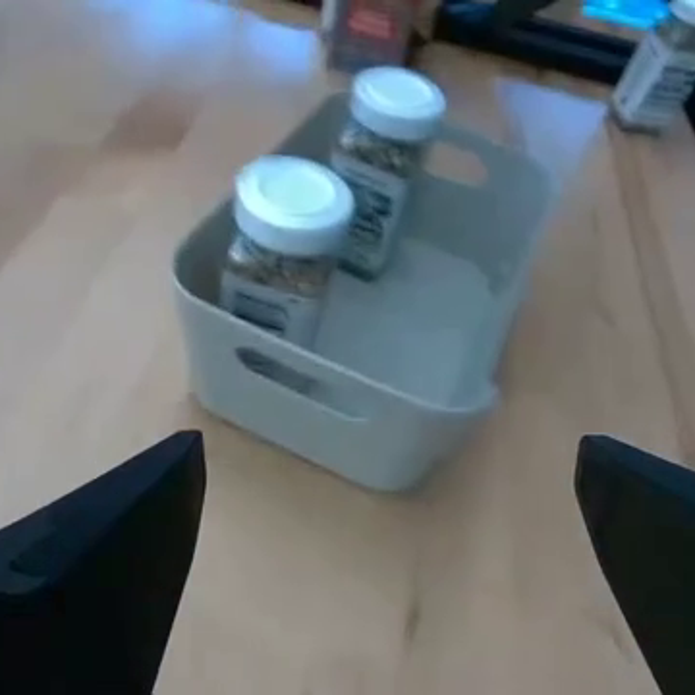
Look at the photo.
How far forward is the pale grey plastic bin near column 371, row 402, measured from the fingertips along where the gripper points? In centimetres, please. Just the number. 11.8
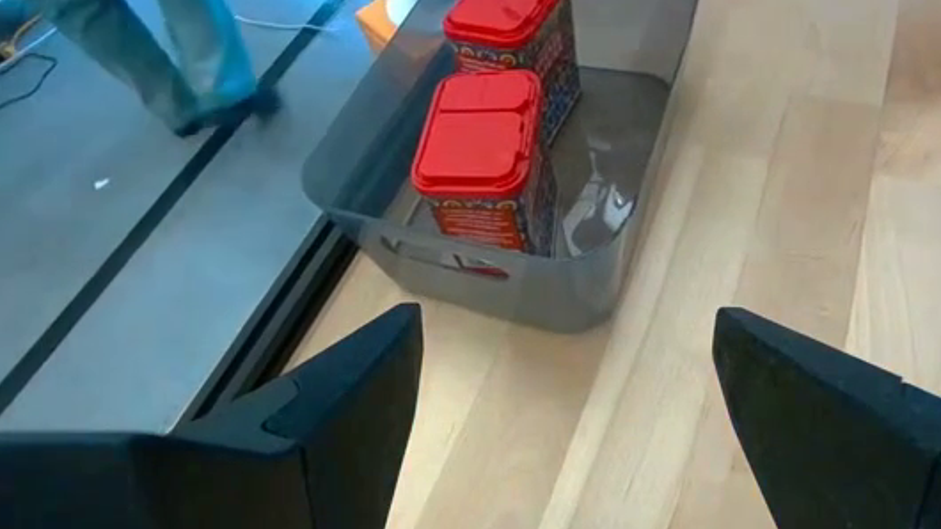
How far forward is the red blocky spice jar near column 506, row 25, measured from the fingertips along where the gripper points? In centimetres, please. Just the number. 18.9
